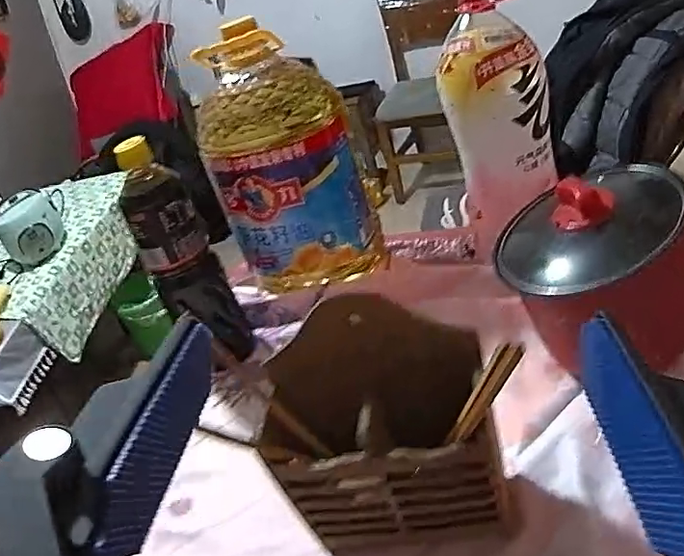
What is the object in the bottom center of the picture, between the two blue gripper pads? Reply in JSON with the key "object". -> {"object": "brown chopstick holder"}
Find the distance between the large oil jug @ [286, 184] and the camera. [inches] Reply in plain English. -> It's 23.3 in away.
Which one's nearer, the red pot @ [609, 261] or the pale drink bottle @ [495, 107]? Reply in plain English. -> Closer: the red pot
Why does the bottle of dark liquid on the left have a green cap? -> The cap on that dark bottle is actually yellow, not green.
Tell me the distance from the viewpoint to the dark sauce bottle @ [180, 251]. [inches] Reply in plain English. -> Roughly 23.1 in from the viewpoint.
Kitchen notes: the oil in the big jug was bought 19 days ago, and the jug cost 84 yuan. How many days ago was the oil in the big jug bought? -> 19 days ago
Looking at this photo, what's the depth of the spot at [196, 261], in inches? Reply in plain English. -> I'd say 23.6 in.
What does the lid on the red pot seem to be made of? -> The lid looks like it is mostly glass, with a red knob on top.
